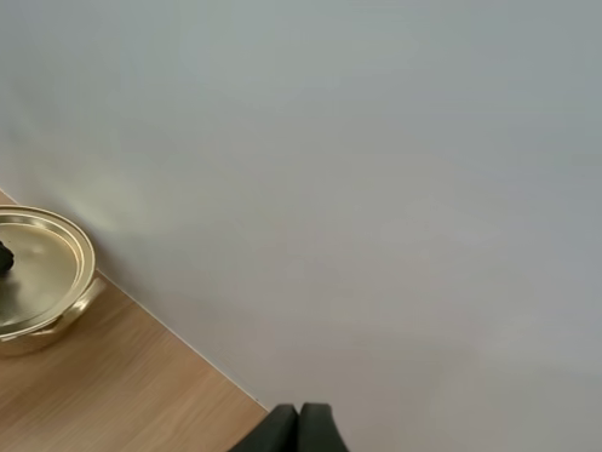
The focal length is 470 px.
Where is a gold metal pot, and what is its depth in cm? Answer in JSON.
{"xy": [19, 310], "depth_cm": 43.8}
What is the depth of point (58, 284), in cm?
46.5
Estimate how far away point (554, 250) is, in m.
0.218
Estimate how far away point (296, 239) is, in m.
0.317
